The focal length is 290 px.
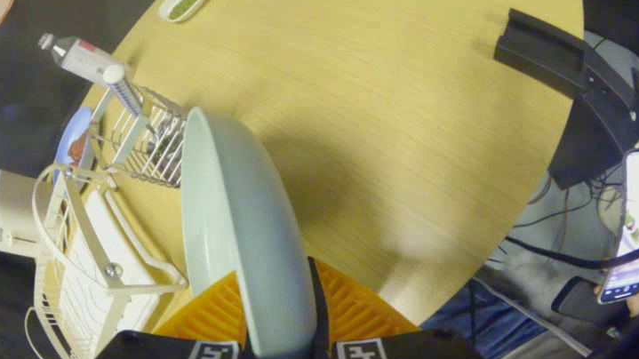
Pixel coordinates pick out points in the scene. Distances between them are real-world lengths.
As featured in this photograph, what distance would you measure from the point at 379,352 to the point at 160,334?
68 mm

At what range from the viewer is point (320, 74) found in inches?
10.33

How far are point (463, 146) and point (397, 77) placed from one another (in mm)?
87

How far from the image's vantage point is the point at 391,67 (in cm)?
23.1

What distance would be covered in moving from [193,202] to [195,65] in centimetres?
24.7

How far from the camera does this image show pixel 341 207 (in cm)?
22.4

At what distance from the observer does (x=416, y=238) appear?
7.63 inches

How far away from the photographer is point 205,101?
12.70 inches

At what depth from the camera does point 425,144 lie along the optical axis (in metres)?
0.21

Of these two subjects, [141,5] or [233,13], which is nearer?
[233,13]

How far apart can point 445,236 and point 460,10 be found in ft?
0.76

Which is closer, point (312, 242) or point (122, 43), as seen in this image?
point (312, 242)

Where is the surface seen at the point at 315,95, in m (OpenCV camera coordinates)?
(-0.003, -0.089, 0.260)

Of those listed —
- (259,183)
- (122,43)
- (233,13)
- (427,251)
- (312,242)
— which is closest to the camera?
(259,183)

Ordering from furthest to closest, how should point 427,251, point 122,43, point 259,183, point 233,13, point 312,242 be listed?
point 122,43
point 233,13
point 312,242
point 427,251
point 259,183

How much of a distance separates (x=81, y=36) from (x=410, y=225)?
89.0cm

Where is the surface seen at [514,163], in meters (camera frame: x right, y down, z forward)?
(0.138, -0.009, 0.172)

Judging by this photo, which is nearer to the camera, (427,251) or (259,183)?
(259,183)

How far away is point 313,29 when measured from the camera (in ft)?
0.92

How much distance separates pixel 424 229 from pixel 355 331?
0.12 m

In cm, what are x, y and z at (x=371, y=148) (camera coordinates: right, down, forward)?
(4.1, -2.7, 22.4)

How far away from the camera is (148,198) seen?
31.6cm

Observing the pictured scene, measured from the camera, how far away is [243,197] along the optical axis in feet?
0.30
